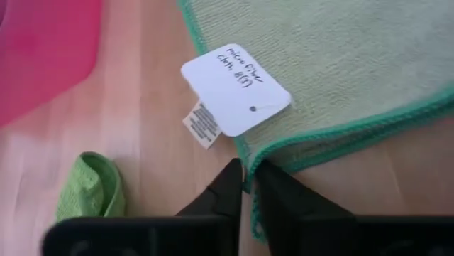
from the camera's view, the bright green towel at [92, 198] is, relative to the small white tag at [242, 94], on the left.
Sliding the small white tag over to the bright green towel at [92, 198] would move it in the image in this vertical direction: down.
